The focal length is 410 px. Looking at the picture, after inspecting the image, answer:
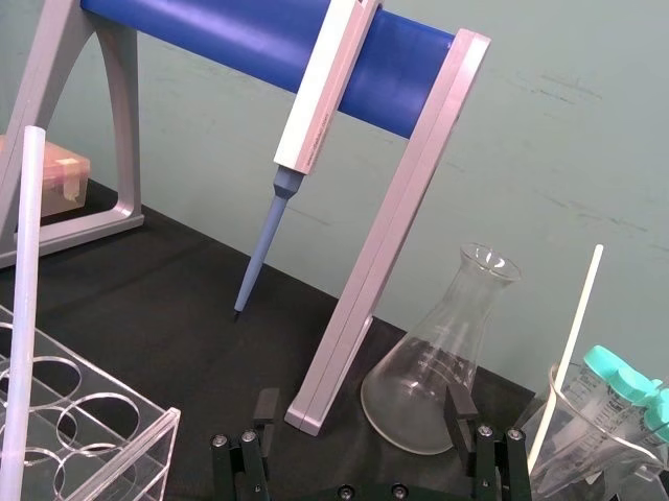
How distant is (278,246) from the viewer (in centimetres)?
78.6

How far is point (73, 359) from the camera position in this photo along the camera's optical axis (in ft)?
0.634

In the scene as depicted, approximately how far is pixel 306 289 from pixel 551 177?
39.2cm

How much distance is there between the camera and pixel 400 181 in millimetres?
253

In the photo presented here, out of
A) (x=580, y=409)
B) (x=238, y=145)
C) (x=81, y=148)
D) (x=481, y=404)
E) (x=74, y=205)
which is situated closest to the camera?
(x=580, y=409)

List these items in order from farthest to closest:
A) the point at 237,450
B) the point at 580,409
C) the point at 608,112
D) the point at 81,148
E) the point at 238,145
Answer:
the point at 81,148 → the point at 238,145 → the point at 608,112 → the point at 580,409 → the point at 237,450

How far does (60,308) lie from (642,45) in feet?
2.265

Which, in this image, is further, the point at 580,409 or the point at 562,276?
the point at 562,276

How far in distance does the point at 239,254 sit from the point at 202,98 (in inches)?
15.76

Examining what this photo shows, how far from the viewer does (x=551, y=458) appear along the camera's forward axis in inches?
10.76

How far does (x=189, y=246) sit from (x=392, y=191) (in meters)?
0.286

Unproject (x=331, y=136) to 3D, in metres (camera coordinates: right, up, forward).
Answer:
(-0.011, 0.200, 0.679)

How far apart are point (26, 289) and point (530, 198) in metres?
0.613

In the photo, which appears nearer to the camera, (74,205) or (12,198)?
(12,198)

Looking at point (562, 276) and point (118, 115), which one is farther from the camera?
point (562, 276)

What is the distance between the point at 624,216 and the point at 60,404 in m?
0.662

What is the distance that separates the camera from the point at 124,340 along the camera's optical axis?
309mm

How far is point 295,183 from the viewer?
0.255m

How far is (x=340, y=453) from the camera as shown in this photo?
0.280m

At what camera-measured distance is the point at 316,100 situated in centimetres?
23.4

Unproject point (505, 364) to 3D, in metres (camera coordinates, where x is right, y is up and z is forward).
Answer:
(0.283, -0.183, 0.696)

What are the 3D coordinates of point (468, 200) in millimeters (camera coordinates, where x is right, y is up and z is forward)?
(200, 87, 631)

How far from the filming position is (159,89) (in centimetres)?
75.4
